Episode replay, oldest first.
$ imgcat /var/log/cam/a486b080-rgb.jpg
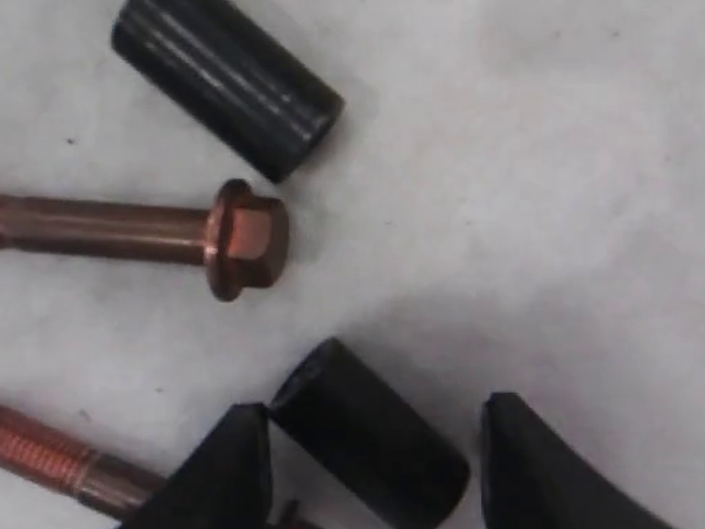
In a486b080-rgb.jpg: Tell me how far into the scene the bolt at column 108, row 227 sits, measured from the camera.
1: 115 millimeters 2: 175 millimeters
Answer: 1: 115 millimeters
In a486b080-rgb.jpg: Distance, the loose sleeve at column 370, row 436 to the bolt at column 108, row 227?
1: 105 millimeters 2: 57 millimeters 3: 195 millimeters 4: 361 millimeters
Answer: 2: 57 millimeters
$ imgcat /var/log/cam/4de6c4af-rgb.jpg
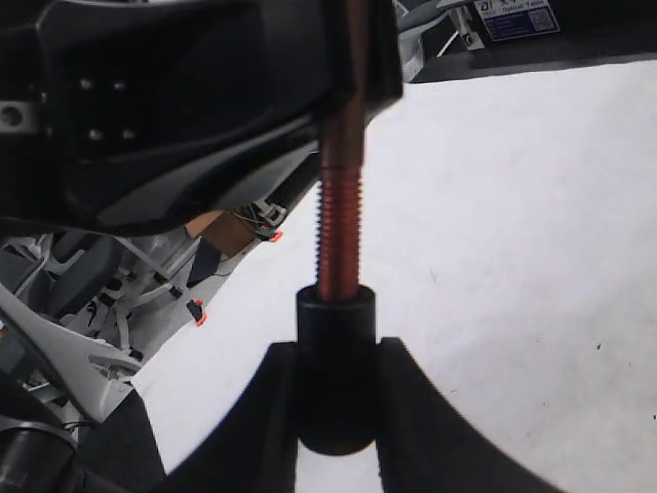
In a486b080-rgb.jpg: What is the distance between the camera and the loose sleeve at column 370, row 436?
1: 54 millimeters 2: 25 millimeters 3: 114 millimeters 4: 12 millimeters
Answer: 3: 114 millimeters
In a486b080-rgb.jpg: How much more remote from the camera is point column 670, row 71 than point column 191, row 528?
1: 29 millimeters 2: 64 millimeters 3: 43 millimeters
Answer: 1: 29 millimeters
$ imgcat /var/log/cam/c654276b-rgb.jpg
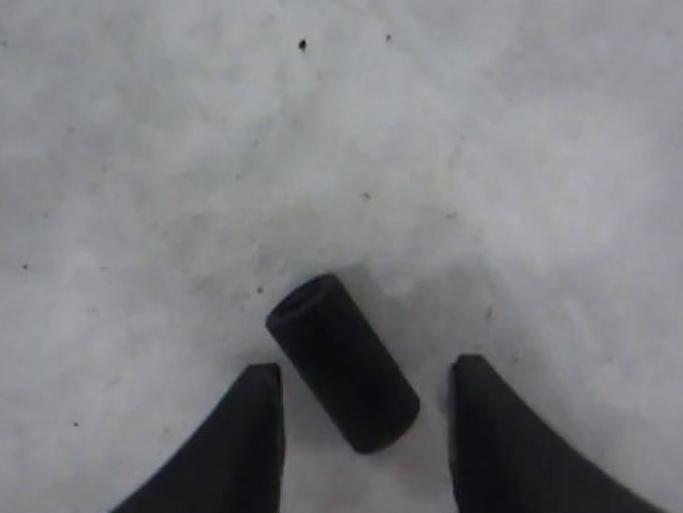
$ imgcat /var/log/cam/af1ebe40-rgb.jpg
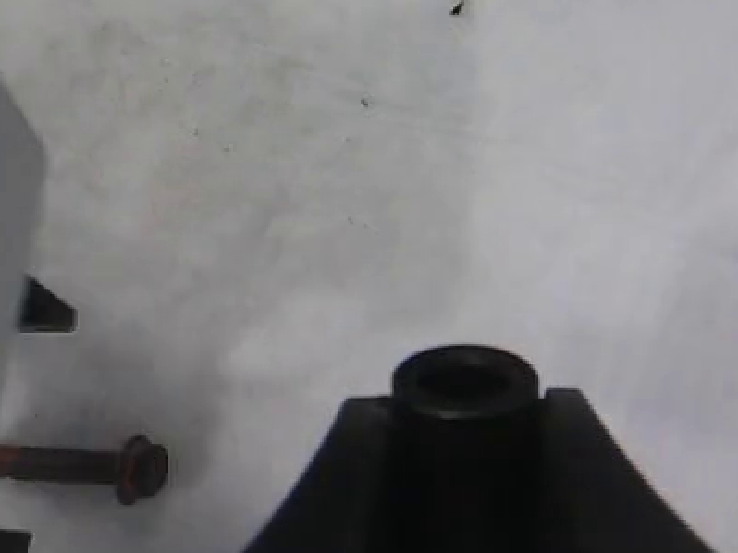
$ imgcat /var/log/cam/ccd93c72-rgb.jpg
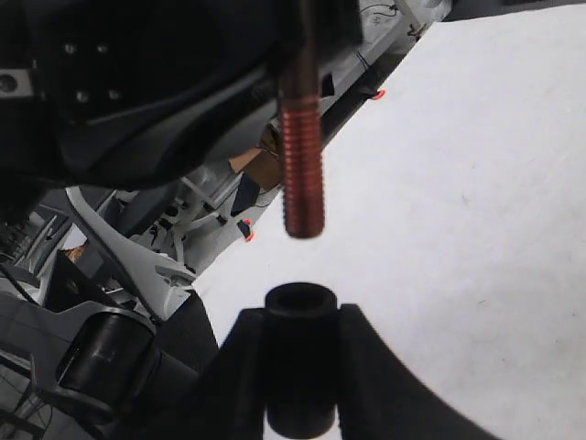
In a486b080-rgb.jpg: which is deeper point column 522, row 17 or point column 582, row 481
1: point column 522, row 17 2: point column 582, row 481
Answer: 1: point column 522, row 17
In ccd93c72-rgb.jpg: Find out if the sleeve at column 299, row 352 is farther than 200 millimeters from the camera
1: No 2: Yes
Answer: 1: No
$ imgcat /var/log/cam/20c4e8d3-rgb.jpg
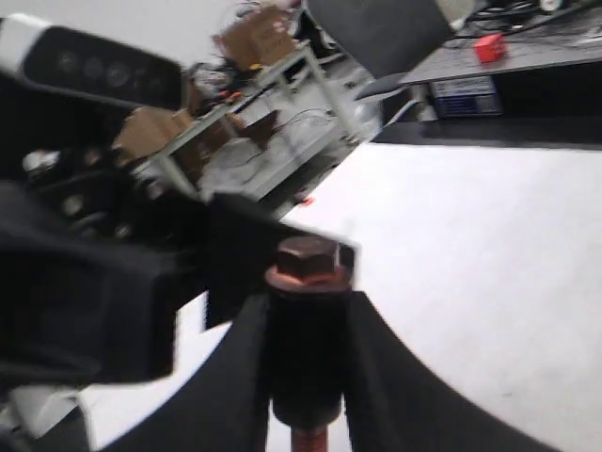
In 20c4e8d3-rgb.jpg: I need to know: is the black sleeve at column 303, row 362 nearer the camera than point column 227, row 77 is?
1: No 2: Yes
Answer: 2: Yes
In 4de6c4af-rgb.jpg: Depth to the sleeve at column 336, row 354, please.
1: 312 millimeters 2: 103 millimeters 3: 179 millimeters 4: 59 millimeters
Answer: 2: 103 millimeters
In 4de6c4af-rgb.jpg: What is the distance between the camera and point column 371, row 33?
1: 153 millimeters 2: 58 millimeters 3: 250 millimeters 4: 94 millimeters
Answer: 4: 94 millimeters
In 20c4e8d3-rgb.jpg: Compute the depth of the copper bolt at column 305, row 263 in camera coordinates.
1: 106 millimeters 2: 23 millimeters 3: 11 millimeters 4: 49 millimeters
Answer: 1: 106 millimeters
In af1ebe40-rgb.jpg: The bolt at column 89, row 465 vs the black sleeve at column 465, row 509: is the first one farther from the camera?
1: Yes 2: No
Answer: 1: Yes
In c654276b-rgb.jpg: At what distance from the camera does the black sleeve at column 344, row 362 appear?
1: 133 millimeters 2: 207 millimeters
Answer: 1: 133 millimeters
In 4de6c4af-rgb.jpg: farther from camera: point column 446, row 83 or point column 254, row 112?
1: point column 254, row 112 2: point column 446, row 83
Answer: 2: point column 446, row 83
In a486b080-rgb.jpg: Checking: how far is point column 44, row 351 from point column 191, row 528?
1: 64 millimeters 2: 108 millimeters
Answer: 1: 64 millimeters
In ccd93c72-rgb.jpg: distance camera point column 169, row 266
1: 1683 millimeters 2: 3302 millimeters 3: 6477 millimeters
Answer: 1: 1683 millimeters
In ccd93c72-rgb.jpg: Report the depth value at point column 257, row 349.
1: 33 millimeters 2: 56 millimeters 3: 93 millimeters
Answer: 3: 93 millimeters
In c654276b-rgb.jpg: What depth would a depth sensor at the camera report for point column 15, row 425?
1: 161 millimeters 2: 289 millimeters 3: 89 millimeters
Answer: 1: 161 millimeters
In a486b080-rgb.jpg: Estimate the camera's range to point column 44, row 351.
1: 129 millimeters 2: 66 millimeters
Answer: 1: 129 millimeters
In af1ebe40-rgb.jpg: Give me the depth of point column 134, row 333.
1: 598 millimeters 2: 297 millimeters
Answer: 2: 297 millimeters
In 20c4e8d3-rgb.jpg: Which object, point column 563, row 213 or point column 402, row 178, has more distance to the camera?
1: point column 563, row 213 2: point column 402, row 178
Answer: 2: point column 402, row 178
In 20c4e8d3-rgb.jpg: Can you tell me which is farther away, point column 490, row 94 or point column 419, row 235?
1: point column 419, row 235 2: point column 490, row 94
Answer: 2: point column 490, row 94
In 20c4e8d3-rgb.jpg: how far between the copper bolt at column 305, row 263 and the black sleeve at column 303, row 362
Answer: 22 millimeters
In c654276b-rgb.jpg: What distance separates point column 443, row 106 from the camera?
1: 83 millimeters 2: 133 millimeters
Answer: 2: 133 millimeters
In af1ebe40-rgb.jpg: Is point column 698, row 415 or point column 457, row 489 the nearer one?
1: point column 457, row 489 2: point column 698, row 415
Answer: 1: point column 457, row 489
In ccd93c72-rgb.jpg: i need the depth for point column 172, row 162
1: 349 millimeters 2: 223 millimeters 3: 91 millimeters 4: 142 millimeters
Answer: 4: 142 millimeters
